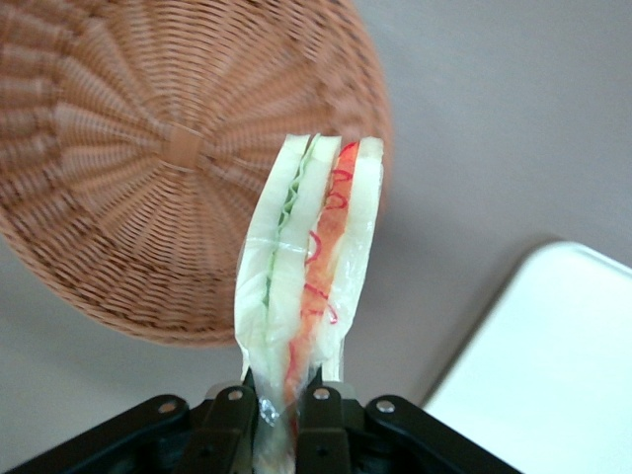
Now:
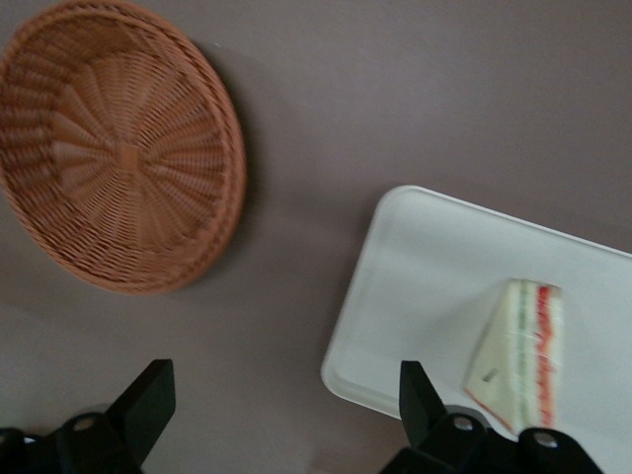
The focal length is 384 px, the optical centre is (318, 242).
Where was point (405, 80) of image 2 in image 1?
[602, 107]
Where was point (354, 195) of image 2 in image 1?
[493, 244]
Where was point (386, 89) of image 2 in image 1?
[574, 115]
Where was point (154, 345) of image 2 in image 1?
hidden
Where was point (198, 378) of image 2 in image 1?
hidden
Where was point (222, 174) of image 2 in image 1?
hidden
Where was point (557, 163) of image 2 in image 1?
out of view
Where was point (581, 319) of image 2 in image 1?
out of view
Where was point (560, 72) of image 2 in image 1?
out of view
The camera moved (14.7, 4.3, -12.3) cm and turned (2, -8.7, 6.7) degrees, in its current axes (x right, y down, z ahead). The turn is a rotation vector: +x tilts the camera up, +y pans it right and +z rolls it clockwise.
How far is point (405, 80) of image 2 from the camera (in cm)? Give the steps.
Match in image 1: (602, 107)
Lens distortion: small
With the camera's turn undone = (602, 107) rotated by (-2, 8.7, -6.7) degrees = (679, 65)
Disparity in x = 679 - 405 = 274 px
Pixels from centre = 679 - 318 = 361 px
Depth = (focal length × move right - pixels from centre × move ahead) / disparity = (384 × 14.7 - 361 × (-12.3)) / 274 = (5644.8 - (-4440.3)) / 274 = 10085.1 / 274 = 36.8 cm
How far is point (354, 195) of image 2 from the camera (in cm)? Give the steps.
Match in image 1: (493, 244)
Lens distortion: small
With the camera's turn undone = (493, 244) rotated by (-2, 8.7, -6.7) degrees = (569, 232)
Disparity in x = 569 - 354 = 215 px
Pixels from centre = 569 - 318 = 251 px
Depth = (focal length × move right - pixels from centre × move ahead) / disparity = (384 × 14.7 - 251 × (-12.3)) / 215 = (5644.8 - (-3087.3)) / 215 = 8732.1 / 215 = 40.6 cm
